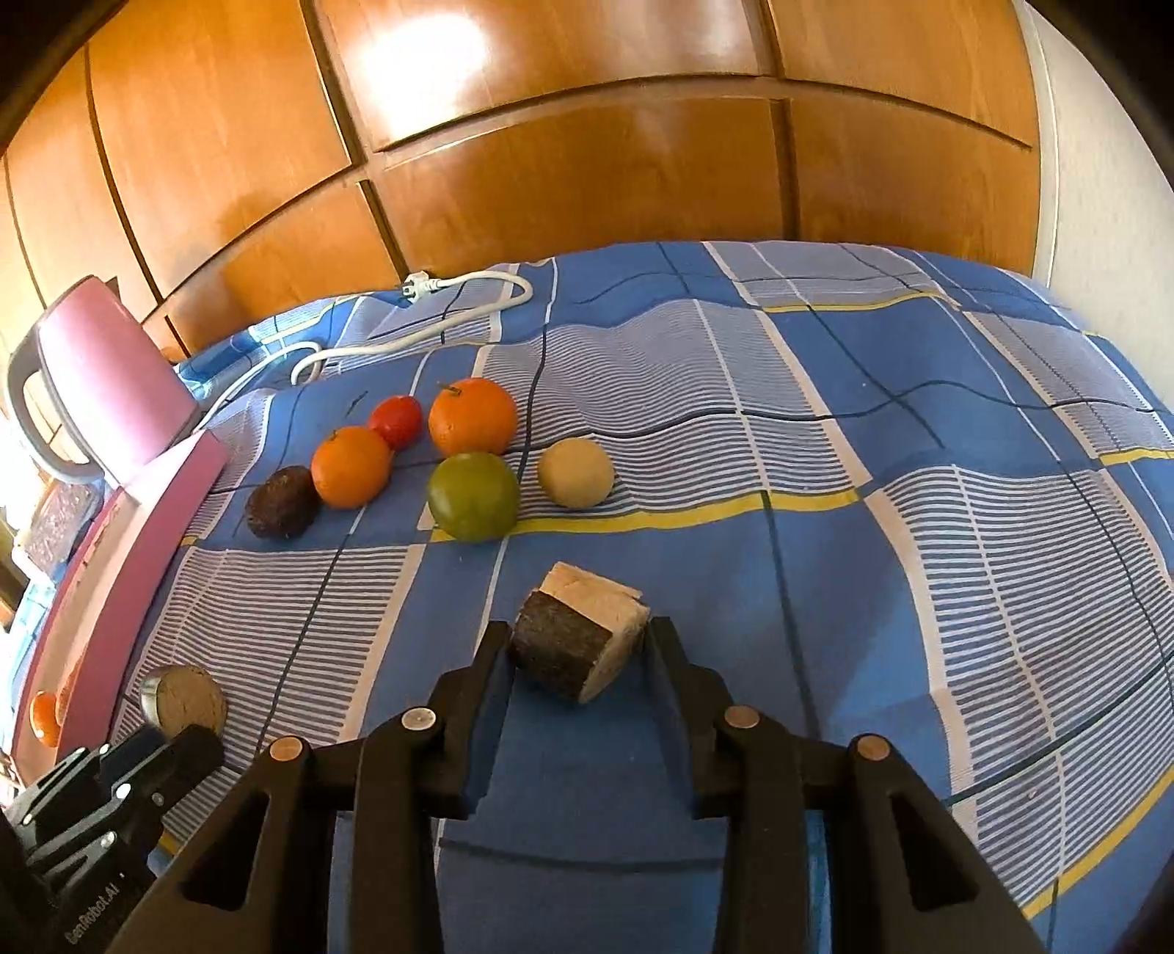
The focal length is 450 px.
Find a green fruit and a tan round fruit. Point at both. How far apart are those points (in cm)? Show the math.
Green fruit: at (475, 494), depth ≈ 14.8 cm
Tan round fruit: at (577, 475), depth ≈ 15.2 cm
Gap across the image ≈ 3.5 cm
Depth gap = 15.2 - 14.8 = 0.4 cm
Distance = √(gap across the image² + depth gap²) = √(3.5² + 0.4²) = 3.5 cm
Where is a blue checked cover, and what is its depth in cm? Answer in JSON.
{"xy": [890, 498], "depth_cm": 12.6}
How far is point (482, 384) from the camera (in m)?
0.185
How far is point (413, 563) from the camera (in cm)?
16.3
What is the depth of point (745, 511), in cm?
14.4
